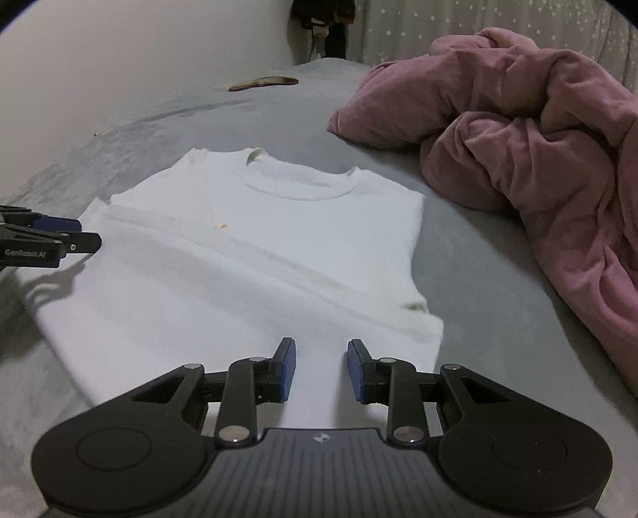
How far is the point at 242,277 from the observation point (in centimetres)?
18.8

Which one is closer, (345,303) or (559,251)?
(345,303)

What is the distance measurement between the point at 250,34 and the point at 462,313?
2.096 meters

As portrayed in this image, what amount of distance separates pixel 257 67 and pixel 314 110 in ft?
5.337

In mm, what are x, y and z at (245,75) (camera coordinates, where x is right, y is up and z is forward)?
(-498, 1330, 1597)

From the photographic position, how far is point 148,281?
7.55 inches

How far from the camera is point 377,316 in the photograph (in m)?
0.176

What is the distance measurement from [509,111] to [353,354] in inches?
11.64

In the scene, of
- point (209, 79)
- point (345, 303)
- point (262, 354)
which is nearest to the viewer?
point (262, 354)

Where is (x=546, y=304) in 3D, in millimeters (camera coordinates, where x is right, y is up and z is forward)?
(199, -25, 207)

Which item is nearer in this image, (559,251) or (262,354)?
(262,354)

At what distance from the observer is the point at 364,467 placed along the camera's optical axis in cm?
4.6

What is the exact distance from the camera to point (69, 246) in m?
0.173

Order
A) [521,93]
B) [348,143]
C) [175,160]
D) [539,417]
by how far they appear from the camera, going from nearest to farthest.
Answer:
[539,417], [521,93], [175,160], [348,143]

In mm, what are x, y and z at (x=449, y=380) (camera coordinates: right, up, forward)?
(38, -31, 79)

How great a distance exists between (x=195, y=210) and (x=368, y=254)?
0.567 ft

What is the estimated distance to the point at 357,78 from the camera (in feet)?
3.072

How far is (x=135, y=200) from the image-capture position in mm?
272

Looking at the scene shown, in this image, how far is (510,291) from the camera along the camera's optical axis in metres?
0.217

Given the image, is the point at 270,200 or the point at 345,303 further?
the point at 270,200

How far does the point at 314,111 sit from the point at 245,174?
1.017 ft

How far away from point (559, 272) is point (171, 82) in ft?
5.523

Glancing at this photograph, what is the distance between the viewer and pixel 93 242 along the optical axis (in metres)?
0.204
